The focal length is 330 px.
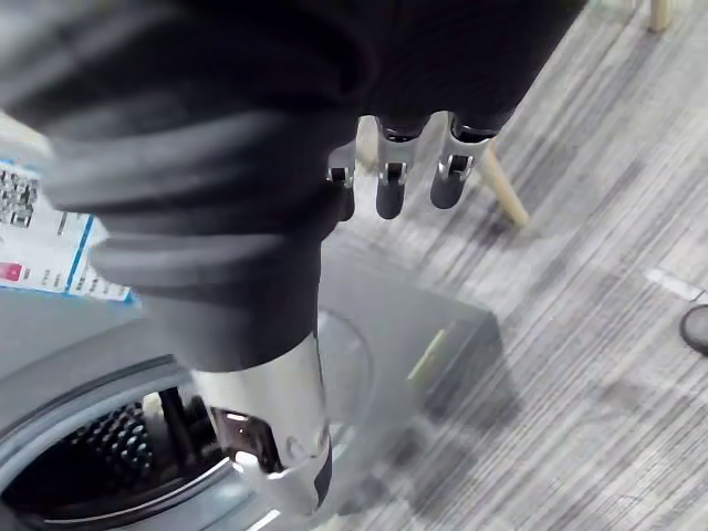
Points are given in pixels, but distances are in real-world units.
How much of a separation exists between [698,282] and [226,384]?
637 millimetres

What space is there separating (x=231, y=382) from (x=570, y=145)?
2.294 ft

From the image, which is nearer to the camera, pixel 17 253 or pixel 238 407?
pixel 238 407

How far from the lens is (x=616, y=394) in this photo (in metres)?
0.480

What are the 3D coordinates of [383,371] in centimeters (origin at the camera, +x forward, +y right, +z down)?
(46.1, 5.3, 13.1)

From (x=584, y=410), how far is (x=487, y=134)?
0.551 metres

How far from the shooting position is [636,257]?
49.5 cm

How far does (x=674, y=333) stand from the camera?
0.454 m

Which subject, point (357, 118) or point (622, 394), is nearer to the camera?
point (357, 118)

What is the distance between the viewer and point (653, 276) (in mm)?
480

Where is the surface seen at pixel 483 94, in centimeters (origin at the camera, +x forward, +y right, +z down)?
(7.6, 3.2, -4.2)

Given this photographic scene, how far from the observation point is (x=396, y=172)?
0.164 metres

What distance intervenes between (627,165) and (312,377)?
26.05 inches

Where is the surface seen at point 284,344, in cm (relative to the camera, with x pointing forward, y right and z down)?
(6.4, -1.2, 1.3)

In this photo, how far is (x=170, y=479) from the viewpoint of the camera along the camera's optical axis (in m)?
0.419

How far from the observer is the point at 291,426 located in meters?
0.071

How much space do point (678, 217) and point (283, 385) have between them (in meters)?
0.646

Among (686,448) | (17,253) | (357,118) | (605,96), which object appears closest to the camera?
(357,118)

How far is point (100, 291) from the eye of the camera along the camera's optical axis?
18.2cm

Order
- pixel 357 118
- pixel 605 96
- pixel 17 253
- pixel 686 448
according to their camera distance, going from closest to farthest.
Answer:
pixel 357 118
pixel 17 253
pixel 686 448
pixel 605 96

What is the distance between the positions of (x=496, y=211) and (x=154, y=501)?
0.702m

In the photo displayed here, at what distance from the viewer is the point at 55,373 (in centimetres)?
19.0

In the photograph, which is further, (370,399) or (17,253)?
(370,399)
